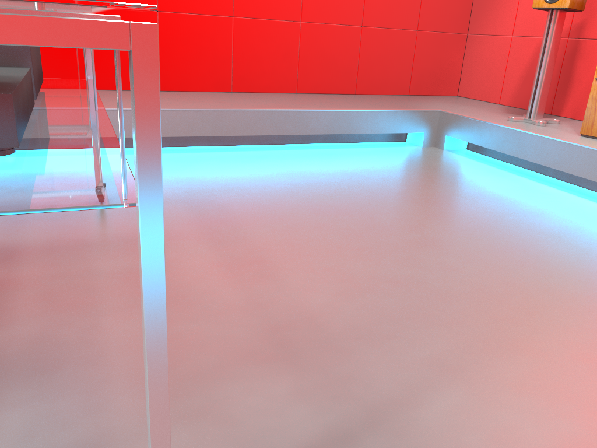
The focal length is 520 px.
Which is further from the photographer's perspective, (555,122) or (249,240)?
(555,122)

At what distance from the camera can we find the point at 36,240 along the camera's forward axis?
1664 millimetres

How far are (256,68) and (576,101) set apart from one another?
217 cm

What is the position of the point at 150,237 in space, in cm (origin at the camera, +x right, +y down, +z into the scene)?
(-15, 1, 54)

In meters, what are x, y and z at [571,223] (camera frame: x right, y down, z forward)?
(1.14, 0.00, 2.16)

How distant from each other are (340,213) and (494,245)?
60cm

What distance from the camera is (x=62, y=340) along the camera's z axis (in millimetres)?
1155

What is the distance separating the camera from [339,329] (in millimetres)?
1270

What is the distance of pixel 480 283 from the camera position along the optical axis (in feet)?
5.13

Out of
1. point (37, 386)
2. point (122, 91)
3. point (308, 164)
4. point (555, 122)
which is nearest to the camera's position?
point (37, 386)

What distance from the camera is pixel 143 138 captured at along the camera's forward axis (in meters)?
0.50

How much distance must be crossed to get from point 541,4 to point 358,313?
8.11 feet

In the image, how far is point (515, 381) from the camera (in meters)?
1.11

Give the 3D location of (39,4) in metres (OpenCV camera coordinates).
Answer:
(-0.25, -0.21, 0.49)

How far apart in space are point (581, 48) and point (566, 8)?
61 cm

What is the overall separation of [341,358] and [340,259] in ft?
1.79

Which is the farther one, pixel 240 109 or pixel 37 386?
pixel 240 109

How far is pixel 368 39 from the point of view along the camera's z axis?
12.9ft

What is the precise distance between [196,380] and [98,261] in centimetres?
66

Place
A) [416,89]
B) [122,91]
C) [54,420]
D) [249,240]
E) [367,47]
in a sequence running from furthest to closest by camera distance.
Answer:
[416,89] → [367,47] → [122,91] → [249,240] → [54,420]

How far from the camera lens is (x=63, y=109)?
1.17m

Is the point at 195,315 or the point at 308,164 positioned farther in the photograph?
the point at 308,164

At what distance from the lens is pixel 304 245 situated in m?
1.76
